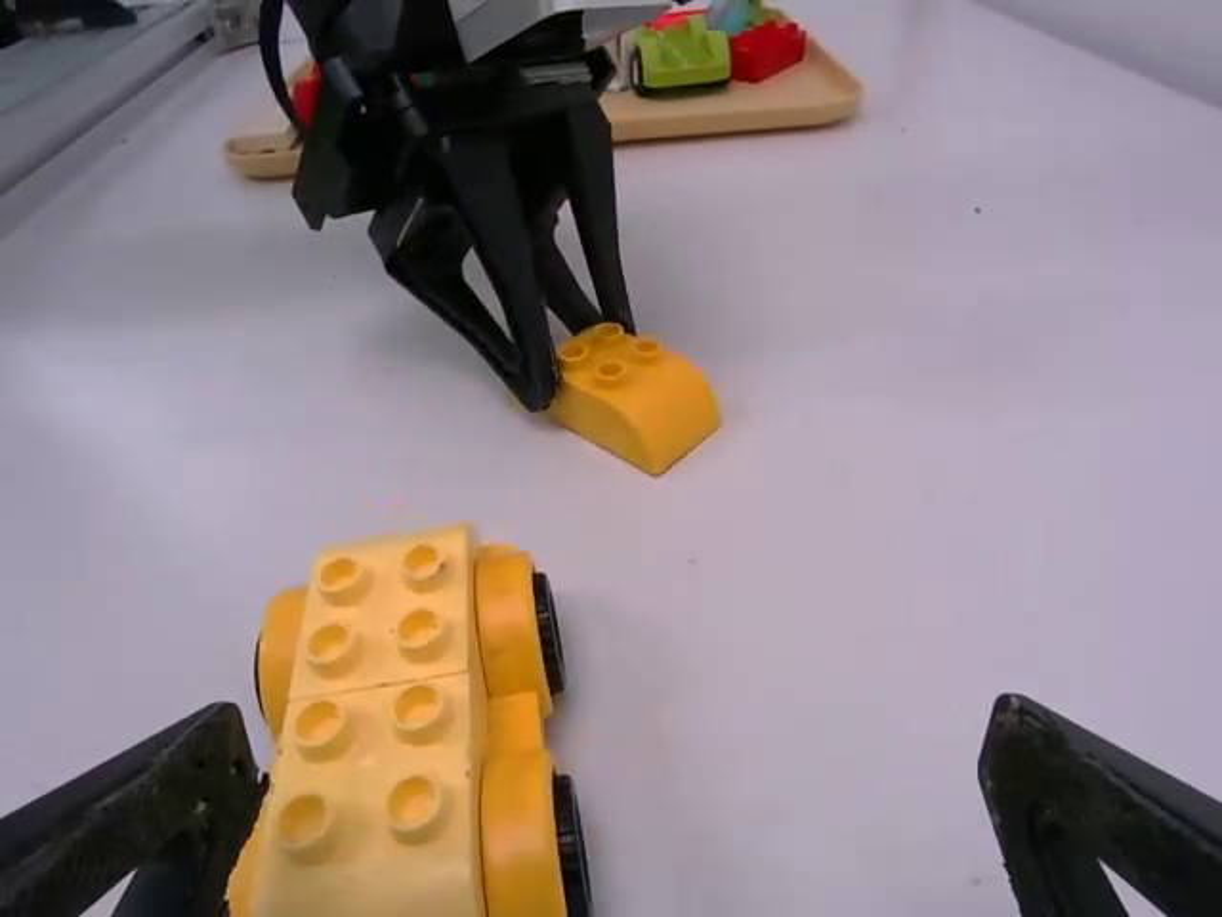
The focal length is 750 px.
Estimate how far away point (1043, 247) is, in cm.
31.0
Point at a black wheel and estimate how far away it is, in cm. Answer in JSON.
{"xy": [569, 839], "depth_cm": 12.0}
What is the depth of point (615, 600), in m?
0.19
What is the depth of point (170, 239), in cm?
38.4
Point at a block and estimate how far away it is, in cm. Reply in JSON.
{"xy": [634, 396], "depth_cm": 22.2}
